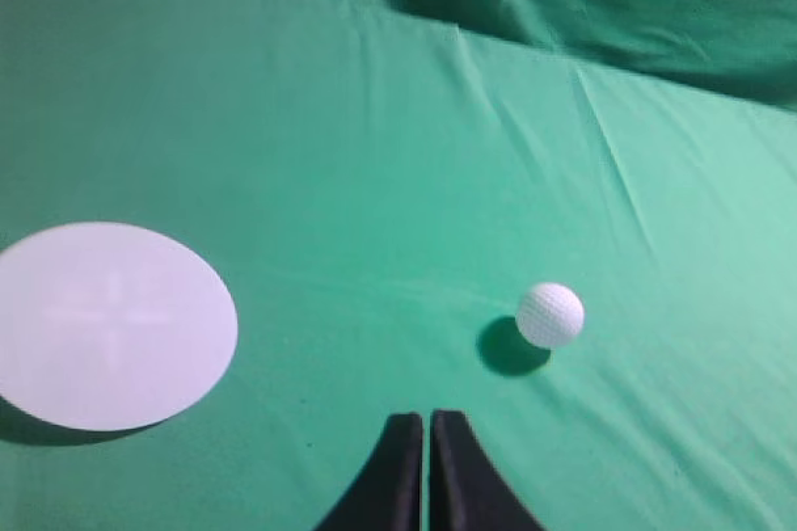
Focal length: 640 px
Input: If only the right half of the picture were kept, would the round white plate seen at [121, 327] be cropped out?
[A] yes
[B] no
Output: [A]
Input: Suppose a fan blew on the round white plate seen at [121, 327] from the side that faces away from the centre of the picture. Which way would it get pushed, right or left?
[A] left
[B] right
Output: [B]
